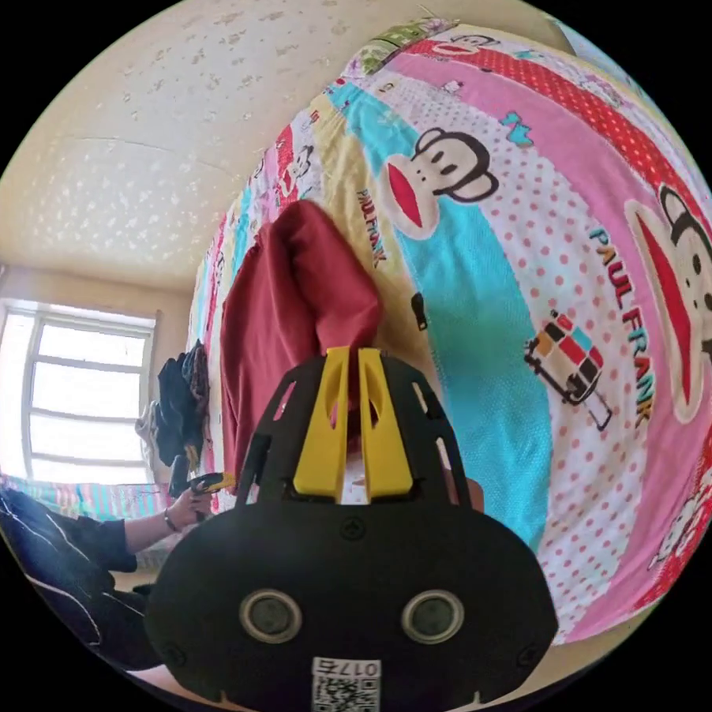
From the look of it, pixel [439, 533] is 4.2 centimeters from the camera.
The 3D distance between pixel [263, 344] and pixel [298, 240] comes to 22.0 centimeters.
The photo places pixel [494, 329] at a depth of 17.3 centimeters.
From the viewpoint of this photo, pixel [484, 438] is 17.1 centimeters away.
The Euclidean distance from pixel [439, 533] to pixel [446, 291] measures 20.8 centimeters.
distance from pixel [484, 438] to pixel [494, 329] is roughly 9.7 centimeters
